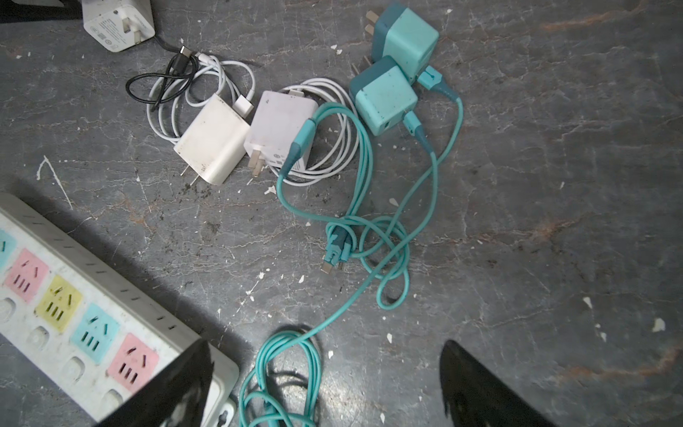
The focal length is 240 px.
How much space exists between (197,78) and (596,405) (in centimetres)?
42.8

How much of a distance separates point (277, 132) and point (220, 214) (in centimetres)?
9.3

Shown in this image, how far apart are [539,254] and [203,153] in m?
0.287

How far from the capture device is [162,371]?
0.077 m

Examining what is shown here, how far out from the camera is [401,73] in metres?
0.194

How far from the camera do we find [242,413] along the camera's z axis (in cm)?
19.4

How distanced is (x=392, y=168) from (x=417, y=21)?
0.345ft

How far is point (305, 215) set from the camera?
0.575 feet

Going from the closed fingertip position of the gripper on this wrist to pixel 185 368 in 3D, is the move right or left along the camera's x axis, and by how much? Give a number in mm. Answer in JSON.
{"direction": "left", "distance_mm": 46}

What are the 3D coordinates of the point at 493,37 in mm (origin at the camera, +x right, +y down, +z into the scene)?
(150, -148, 215)

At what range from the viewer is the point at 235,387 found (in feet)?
0.671

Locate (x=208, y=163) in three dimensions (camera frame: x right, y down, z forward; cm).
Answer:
(-10.1, -4.0, 20.4)

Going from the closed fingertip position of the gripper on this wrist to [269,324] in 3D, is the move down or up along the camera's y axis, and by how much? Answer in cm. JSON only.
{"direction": "down", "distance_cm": 4.0}

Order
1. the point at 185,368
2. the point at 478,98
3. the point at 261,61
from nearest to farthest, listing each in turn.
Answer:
the point at 185,368 → the point at 478,98 → the point at 261,61

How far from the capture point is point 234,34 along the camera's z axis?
0.248 metres

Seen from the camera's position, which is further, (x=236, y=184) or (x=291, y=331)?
(x=236, y=184)

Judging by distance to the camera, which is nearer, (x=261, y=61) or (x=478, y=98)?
(x=478, y=98)

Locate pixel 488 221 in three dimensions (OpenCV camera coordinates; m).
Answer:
(0.134, 0.006, 0.198)

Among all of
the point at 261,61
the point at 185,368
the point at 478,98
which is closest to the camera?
the point at 185,368

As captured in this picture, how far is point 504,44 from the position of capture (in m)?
0.213

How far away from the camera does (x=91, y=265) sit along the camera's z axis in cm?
21.4

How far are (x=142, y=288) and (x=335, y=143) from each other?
8.72 inches

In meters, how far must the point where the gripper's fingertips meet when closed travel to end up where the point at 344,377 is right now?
0.127

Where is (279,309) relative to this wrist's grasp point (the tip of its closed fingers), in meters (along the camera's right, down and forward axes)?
(-0.040, 0.027, 0.114)

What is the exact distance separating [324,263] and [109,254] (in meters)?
0.211

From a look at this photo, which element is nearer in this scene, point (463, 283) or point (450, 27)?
point (463, 283)

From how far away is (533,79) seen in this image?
207 millimetres
